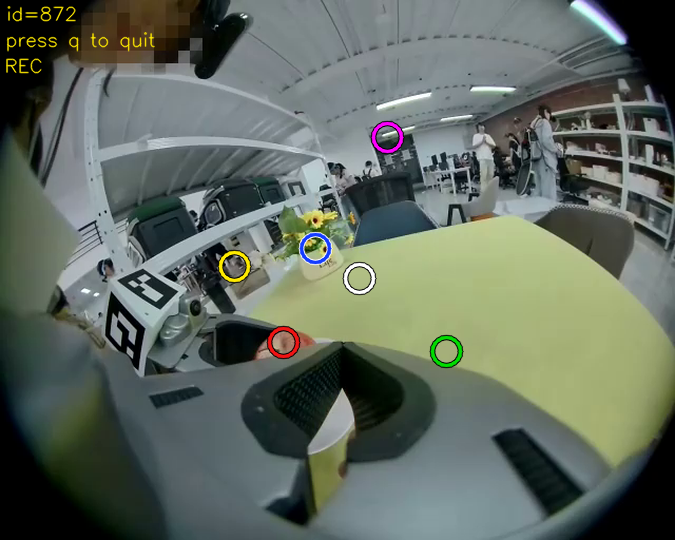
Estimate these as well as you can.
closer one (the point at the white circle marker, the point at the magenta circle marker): The point at the white circle marker
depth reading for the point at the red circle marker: 15 centimeters
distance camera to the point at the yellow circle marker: 338 centimeters
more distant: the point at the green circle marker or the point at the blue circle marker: The point at the blue circle marker
